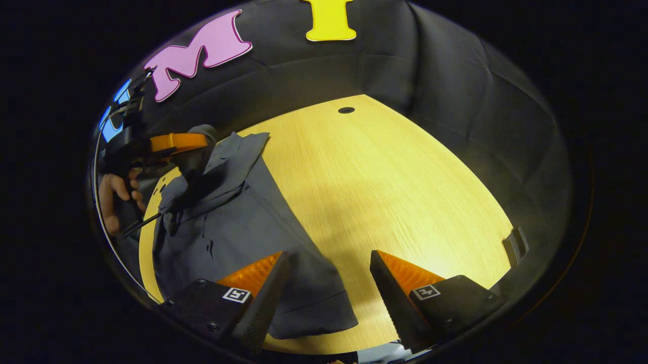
The dark grey button-up shirt @ column 237, row 222 appears at a camera distance of 0.263 meters.
The yellow wooden table @ column 394, row 192 is at a depth of 0.251 meters.
In this image, the depth of the surface at column 311, row 64 is roughly 0.368 meters.
Comparing how far the surface at column 241, row 137 and the surface at column 412, row 127 are from the camera, the nearer is the surface at column 412, row 127.
The surface at column 257, row 232 is at a depth of 0.242 meters.
